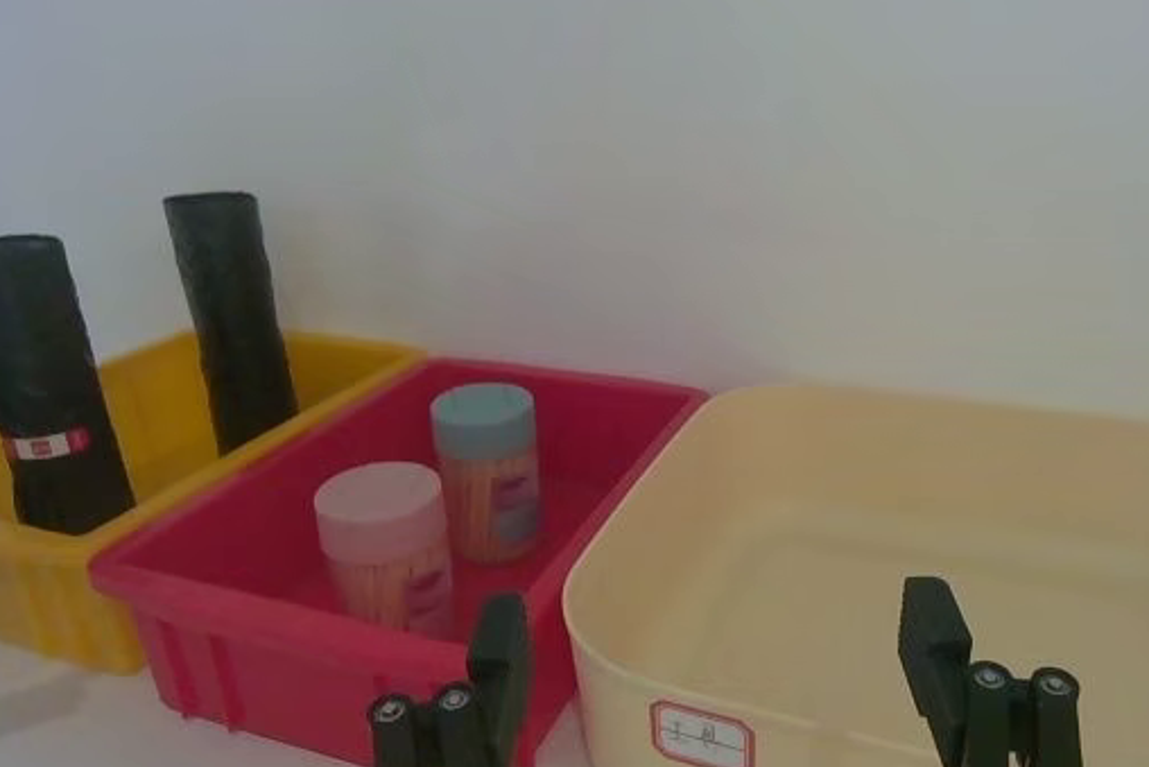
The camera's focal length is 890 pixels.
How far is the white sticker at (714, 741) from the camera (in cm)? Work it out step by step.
True size ≈ 3.1 cm
Edges: (652, 724), (754, 753)
Size in pixels = √((754 − 652)² + (753 − 724)²) = 106 px
Distance = focal length × true size ÷ size in pixels = 890 × 3.1 ÷ 106 = 26.0 cm
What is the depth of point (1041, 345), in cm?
43.3
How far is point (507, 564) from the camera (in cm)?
44.5
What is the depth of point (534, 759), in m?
0.334
